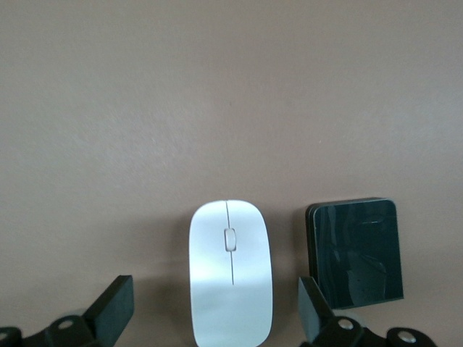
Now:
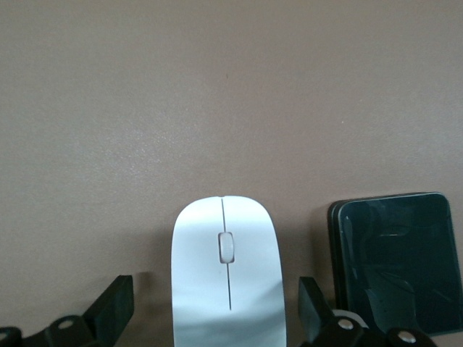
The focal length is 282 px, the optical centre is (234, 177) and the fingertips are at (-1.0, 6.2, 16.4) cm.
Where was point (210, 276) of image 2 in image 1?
[218, 260]
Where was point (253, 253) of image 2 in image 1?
[250, 243]
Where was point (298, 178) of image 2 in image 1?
[284, 186]
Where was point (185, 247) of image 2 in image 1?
[199, 238]
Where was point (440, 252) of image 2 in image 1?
[387, 243]
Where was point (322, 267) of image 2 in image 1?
[300, 254]
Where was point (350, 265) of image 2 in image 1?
[320, 252]
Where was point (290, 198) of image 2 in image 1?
[277, 201]
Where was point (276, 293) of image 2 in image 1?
[266, 271]
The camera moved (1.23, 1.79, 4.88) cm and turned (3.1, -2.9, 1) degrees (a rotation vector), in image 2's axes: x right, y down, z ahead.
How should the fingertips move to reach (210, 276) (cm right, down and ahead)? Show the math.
Same point in image 1: (218, 260)
Lens distortion: small
With the camera's turn undone = (218, 260) rotated by (-3.1, 2.9, -1) degrees = (234, 277)
Disparity in x = 234 - 210 = 24 px
Pixels from centre = 234 - 234 = 0 px
Depth = (focal length * move right - pixels from centre * move ahead) / disparity = (282 * 1.23 - 0 * 4.88) / 24 = (346.86 - 0) / 24 = 346.86 / 24 = 14.5 cm
Right of the camera = (x - centre x) * depth / focal length = (210 - 234) * 14.5 / 282 = -1.2 cm
Down from the camera = (y - centre y) * depth / focal length = (276 - 177) * 14.5 / 282 = 5.1 cm
From the fingertips = (right, down, depth) - fingertips = (-1.2, 5.1, 14.5) - (-1.0, 6.2, 16.4) = (-0.2, -1.1, -1.9) cm
If I closed now, would that point be between the fingertips? maybe
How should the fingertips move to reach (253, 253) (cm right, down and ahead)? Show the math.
Same point in image 1: (250, 243)
Lens distortion: small, but the point shifts too little to triangulate reliably
Depth by eye ~ 15.1 cm
Right of the camera = (x - centre x) * depth / focal length = (253 - 234) * 15.1 / 282 = 1.0 cm
Down from the camera = (y - centre y) * depth / focal length = (253 - 177) * 15.1 / 282 = 4.1 cm
From the fingertips = (right, down, depth) - fingertips = (1.0, 4.1, 15.1) - (-1.0, 6.2, 16.4) = (2.0, -2.1, -1.3) cm
If I closed now, would that point be between the fingertips? no
